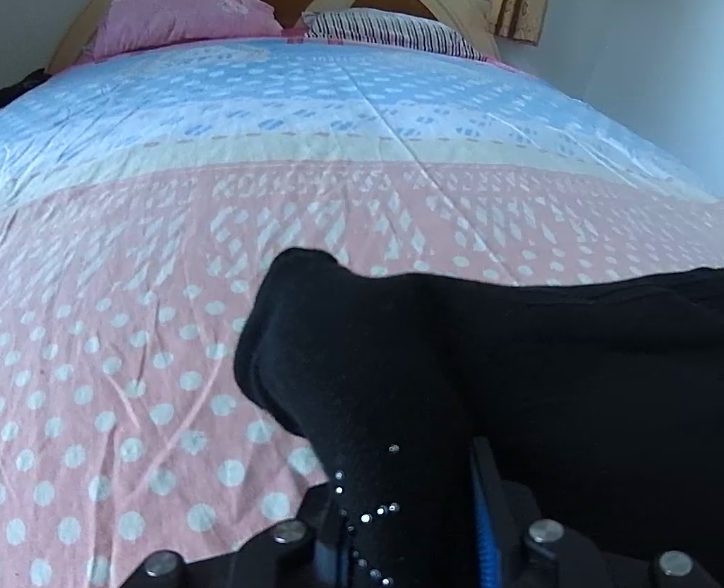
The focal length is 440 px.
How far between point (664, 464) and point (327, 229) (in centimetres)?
22.2

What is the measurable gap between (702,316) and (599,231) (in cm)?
15.5

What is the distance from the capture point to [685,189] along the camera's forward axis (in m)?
0.508

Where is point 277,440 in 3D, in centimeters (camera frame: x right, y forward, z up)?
(-3.1, 14.5, -5.1)

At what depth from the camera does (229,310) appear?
0.659 ft

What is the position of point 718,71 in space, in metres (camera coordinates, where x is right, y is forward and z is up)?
(1.392, 1.135, 0.983)

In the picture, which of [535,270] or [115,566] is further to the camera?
[535,270]

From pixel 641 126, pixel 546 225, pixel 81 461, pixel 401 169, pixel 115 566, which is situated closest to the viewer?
pixel 115 566

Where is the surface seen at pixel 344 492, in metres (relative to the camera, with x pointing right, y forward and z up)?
(-0.005, 0.093, -0.046)

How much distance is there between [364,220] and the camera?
0.279m

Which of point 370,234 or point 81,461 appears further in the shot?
point 370,234

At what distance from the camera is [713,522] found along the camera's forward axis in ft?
0.334

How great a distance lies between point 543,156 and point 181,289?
1.385 feet

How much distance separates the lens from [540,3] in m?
1.527

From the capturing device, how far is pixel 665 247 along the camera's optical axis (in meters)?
0.301

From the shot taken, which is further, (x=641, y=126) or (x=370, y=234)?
(x=641, y=126)

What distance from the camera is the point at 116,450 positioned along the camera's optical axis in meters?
0.133

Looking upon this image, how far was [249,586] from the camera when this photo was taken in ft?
0.194

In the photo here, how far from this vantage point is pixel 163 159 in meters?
0.336

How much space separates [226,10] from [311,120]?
39.98 inches

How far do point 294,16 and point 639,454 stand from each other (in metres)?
1.823

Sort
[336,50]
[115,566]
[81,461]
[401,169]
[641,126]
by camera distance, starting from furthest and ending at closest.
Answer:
[641,126]
[336,50]
[401,169]
[81,461]
[115,566]

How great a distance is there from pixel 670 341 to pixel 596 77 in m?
2.337
